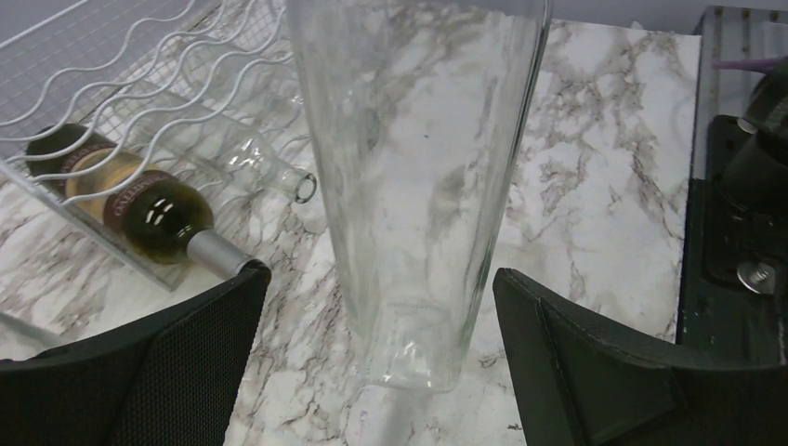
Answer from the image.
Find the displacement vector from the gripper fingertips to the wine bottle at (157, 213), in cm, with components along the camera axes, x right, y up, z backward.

(-19.0, 3.1, -18.0)

